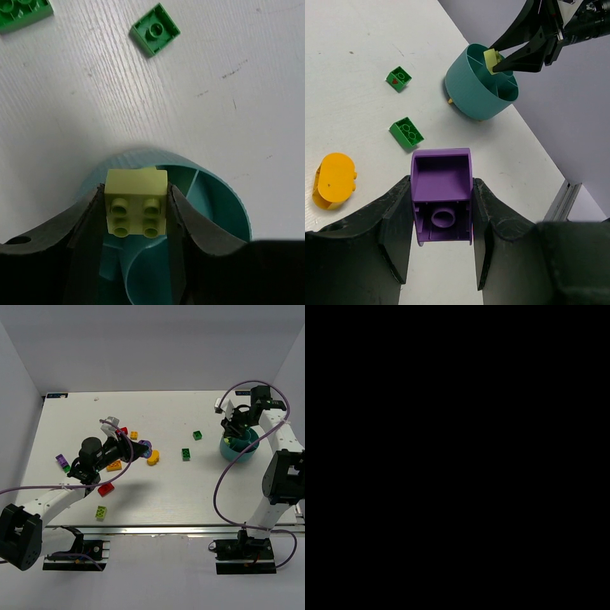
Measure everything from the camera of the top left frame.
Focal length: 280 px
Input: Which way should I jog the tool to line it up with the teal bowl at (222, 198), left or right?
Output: right
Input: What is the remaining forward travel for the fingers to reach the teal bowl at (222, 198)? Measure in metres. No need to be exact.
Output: 0.04 m
